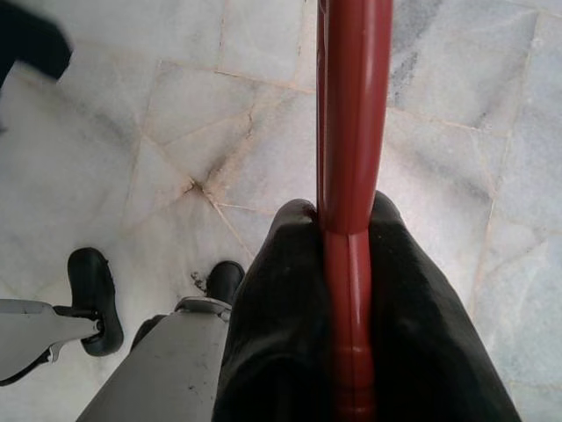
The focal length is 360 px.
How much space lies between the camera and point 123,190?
2.112 ft

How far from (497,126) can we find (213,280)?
590 mm

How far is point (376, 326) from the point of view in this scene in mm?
60

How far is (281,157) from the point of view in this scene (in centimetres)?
64.6

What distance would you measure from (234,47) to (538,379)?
2.722 feet

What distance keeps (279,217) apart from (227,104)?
602mm

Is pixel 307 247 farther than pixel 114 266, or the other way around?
pixel 114 266

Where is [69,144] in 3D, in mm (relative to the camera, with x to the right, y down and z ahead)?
(-387, -109, 645)

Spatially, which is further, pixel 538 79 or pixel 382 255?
pixel 538 79

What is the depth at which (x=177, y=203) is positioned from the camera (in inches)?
25.34

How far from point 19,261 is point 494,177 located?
2.899 ft

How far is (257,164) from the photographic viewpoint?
25.42 inches

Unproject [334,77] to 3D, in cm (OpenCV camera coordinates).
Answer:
(0.9, -2.1, 5.9)

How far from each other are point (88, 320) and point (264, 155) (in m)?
0.393

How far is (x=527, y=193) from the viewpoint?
0.658 metres

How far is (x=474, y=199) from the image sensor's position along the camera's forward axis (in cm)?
65.6

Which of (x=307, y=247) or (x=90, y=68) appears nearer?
(x=307, y=247)

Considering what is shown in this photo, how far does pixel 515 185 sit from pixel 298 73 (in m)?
0.453

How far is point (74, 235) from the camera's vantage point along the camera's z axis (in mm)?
642

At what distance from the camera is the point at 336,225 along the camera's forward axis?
65 millimetres

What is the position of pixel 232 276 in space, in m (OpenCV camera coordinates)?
(-0.087, 0.125, 0.618)
